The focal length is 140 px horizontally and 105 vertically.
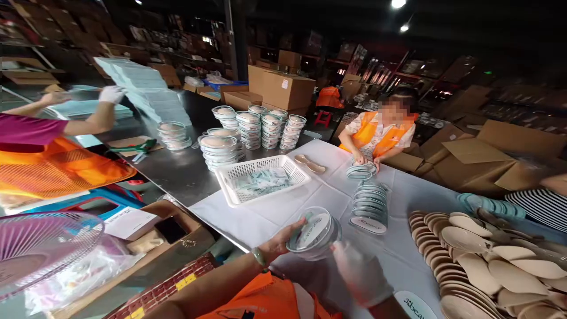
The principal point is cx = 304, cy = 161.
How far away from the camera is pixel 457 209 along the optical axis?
959 millimetres

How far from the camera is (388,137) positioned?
1.043 metres

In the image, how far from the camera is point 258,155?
120.7cm

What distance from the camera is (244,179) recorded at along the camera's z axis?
78.7 cm

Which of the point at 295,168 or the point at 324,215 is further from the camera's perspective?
the point at 295,168

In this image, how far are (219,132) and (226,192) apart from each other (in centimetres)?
46.9

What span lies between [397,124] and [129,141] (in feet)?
6.204

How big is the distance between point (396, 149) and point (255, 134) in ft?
3.498

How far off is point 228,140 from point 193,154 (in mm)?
502

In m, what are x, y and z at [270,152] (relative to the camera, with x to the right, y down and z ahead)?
(-0.288, -0.095, 1.181)

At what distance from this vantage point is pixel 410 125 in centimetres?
97.1

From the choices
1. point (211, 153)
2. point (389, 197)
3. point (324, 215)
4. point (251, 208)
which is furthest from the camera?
point (389, 197)

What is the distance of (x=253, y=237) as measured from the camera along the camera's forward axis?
0.575m

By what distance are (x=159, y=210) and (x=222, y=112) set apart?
2.957 feet

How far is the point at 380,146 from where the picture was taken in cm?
111.0

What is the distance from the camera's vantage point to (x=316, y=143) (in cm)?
130.7

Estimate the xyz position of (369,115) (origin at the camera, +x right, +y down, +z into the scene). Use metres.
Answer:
(0.462, -0.433, 1.005)

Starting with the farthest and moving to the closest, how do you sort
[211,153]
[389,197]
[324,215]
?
[389,197]
[211,153]
[324,215]

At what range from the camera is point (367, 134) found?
3.542ft

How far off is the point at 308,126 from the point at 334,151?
3.351 meters

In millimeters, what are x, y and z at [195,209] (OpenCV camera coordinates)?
(-492, 293, 637)

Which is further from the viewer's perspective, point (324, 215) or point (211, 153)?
point (211, 153)
